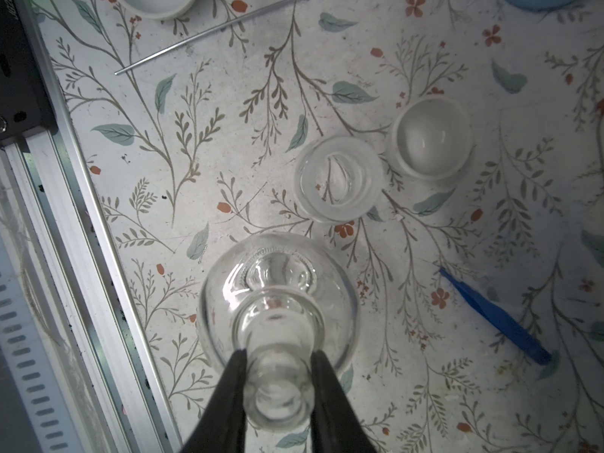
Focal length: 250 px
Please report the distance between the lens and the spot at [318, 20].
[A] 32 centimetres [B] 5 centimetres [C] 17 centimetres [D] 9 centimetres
C
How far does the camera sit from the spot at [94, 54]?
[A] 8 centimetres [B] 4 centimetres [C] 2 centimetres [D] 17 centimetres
D
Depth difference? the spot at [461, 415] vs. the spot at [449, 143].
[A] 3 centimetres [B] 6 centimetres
B
